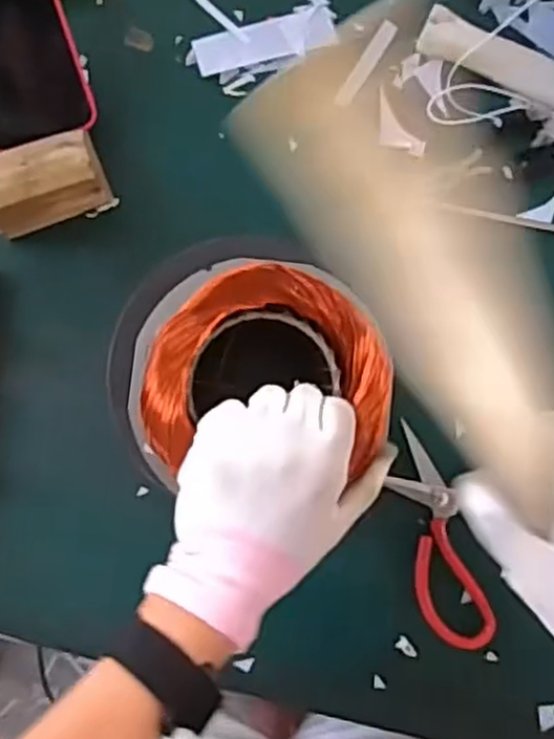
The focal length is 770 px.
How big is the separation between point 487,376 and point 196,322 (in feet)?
0.510

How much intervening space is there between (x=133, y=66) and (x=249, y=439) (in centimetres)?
33.0

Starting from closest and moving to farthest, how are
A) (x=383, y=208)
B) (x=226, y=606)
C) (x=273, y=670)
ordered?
1. (x=383, y=208)
2. (x=226, y=606)
3. (x=273, y=670)

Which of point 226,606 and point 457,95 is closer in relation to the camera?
point 226,606

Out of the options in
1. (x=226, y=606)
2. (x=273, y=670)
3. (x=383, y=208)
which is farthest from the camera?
(x=273, y=670)

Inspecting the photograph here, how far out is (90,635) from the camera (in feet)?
1.756

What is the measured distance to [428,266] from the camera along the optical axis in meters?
0.341

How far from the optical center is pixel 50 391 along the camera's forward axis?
1.829 feet

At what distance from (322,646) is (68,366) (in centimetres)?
26.9

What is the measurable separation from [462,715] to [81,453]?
322 millimetres

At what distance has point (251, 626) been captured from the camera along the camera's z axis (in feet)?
1.307

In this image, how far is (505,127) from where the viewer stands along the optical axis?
57.3 centimetres

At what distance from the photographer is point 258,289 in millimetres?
427

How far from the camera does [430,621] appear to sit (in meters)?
0.549

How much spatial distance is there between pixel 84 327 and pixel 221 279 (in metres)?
0.185

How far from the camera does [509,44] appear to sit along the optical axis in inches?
21.99

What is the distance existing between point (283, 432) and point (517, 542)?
12.3 centimetres

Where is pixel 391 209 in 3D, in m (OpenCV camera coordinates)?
(0.050, -0.070, 0.328)

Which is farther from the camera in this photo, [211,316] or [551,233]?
[551,233]

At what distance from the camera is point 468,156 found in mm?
570

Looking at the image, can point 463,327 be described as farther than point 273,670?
No

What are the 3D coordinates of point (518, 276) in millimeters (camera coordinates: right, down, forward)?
(183, -72, 576)

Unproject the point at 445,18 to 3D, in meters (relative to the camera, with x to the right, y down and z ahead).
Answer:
(0.127, -0.265, 0.560)
